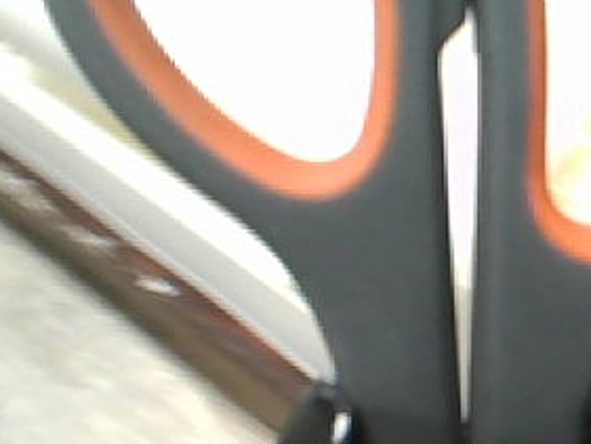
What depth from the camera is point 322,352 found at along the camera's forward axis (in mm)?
238

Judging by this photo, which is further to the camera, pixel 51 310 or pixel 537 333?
pixel 51 310

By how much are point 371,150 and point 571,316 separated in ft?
0.09

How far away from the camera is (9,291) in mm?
364

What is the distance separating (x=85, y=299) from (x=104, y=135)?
0.380ft

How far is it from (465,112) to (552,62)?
0.06 m

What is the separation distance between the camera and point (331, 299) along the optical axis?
0.11 m

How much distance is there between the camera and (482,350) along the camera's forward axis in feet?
0.37

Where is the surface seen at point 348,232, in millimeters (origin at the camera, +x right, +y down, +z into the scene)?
(6, 1, 110)

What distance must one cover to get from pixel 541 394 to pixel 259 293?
133 millimetres

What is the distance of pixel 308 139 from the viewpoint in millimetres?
275

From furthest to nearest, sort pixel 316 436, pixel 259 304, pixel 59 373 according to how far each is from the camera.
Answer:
pixel 59 373
pixel 259 304
pixel 316 436

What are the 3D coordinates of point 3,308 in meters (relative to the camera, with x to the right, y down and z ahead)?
(-0.094, 0.028, 0.360)

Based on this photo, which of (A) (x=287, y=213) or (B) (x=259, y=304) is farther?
(B) (x=259, y=304)

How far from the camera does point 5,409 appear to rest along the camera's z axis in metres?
0.34

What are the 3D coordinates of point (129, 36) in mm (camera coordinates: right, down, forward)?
(-17, -19, 108)

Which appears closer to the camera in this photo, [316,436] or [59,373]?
[316,436]

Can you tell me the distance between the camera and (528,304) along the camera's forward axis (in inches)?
4.32

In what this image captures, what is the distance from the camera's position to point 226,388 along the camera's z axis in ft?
1.11

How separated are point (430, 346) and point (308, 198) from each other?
0.02 meters

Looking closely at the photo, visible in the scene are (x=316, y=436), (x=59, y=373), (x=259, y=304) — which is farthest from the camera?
(x=59, y=373)

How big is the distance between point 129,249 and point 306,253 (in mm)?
171

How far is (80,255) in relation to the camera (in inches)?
14.52
